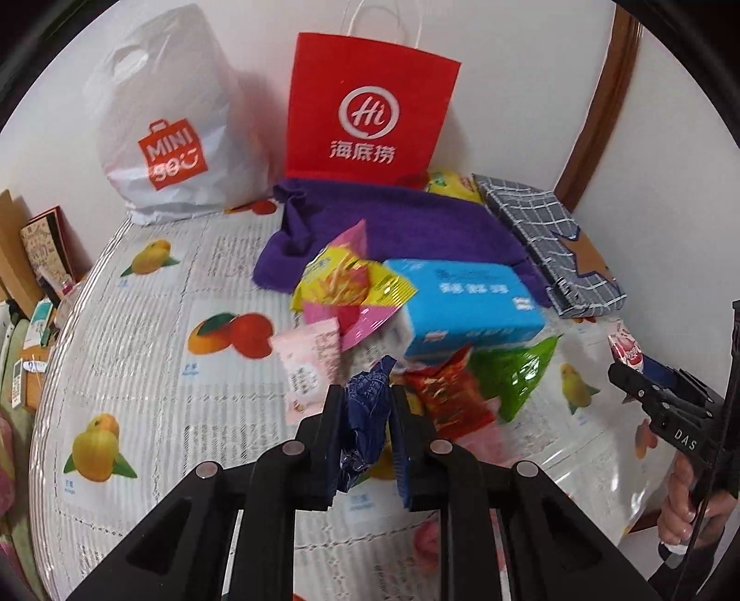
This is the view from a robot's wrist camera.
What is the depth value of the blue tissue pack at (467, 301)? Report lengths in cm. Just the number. 23.1
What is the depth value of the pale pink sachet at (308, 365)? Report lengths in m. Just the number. 0.202
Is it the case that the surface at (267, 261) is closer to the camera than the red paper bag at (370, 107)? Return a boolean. True
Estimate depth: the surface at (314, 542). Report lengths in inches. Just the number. 5.6
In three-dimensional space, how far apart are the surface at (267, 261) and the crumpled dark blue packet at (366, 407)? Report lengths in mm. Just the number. 209
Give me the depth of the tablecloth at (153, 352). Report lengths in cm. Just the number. 20.6
